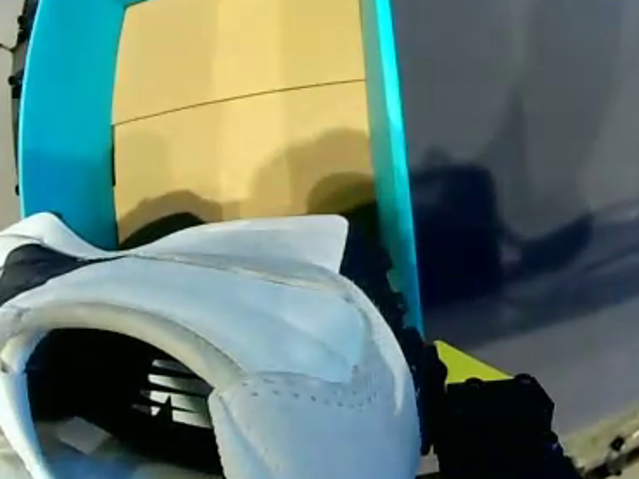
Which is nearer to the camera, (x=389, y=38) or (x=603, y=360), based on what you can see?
(x=389, y=38)

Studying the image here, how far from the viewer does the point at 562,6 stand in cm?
28.0

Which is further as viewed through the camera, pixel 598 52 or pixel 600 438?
pixel 600 438

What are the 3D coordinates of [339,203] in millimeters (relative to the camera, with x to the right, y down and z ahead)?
(18, -33, 332)

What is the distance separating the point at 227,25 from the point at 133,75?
4.63 inches

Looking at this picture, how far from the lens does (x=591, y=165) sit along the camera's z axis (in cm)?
30.3

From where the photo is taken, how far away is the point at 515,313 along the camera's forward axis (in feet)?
1.100

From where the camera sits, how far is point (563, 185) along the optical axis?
311mm

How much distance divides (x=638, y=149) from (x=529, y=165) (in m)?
0.160

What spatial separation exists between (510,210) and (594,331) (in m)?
0.193

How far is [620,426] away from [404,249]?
1864mm

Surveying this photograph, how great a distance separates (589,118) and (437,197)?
19.8cm

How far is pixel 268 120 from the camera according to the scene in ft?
1.076

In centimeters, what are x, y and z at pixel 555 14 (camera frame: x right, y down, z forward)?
(24.8, -24.9, 28.3)

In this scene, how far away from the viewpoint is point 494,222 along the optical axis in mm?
324

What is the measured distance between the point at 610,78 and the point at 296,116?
0.354 meters

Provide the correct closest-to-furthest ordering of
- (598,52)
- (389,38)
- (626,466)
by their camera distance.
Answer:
(389,38) → (598,52) → (626,466)

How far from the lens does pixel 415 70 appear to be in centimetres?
31.2

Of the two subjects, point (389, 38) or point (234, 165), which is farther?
point (234, 165)

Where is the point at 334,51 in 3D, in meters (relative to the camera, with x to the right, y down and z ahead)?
(0.007, -0.176, 0.313)

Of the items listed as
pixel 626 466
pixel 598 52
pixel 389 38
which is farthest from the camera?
pixel 626 466

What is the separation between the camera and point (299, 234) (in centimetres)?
11.0

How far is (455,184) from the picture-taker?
323 millimetres
